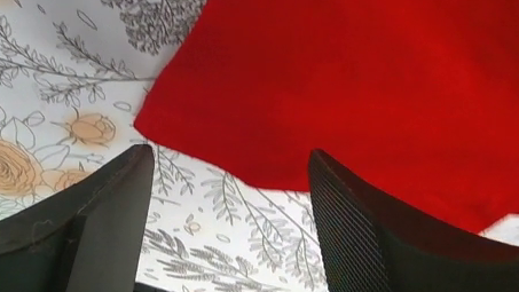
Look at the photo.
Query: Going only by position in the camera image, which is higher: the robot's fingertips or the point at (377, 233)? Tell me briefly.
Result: In the camera image, the robot's fingertips appear higher than the point at (377, 233).
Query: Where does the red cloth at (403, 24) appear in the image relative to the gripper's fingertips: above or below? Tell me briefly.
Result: In the image, the red cloth at (403, 24) is above the gripper's fingertips.
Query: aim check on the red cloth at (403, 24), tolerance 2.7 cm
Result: no
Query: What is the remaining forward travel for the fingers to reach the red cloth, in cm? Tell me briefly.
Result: Around 3.5 cm to go.
